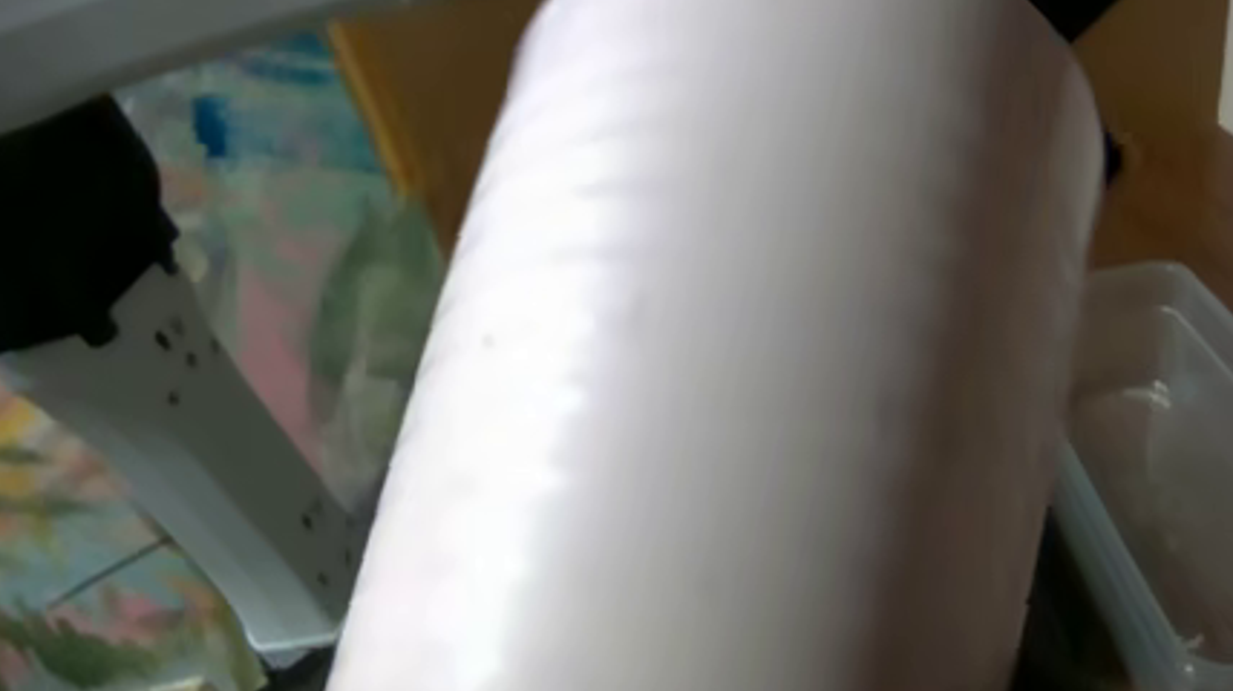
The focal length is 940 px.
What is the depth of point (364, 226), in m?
0.968
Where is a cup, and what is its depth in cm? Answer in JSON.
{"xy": [721, 361], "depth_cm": 7.2}
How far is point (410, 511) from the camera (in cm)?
7.9
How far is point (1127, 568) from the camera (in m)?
0.461
